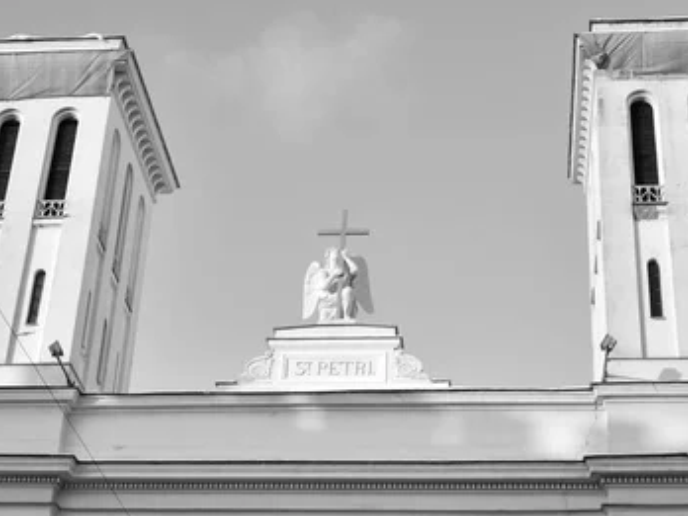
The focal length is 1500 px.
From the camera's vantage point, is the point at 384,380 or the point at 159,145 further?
the point at 159,145

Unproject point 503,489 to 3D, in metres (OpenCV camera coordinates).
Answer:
(2.98, 4.34, 28.21)

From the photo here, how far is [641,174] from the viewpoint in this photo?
31922 millimetres

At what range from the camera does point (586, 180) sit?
3695cm

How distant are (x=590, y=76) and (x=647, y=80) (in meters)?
1.35

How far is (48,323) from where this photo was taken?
31421 millimetres

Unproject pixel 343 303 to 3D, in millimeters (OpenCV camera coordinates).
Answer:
(-21, 985, 32604)

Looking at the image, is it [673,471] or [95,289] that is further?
[95,289]

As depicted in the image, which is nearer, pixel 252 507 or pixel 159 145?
pixel 252 507

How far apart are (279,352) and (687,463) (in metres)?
8.85

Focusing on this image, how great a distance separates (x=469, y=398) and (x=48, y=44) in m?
13.3

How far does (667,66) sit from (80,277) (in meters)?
13.5

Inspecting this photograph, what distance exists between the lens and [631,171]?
31.7 m

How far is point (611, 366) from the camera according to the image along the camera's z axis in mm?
29180

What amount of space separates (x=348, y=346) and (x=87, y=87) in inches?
342

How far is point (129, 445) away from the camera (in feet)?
98.0

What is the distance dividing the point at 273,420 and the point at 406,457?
2.80m

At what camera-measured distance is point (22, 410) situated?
30061mm

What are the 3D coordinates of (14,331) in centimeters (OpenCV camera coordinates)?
(-689, 153, 3154)

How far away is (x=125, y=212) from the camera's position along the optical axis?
3611cm

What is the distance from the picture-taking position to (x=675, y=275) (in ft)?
99.1
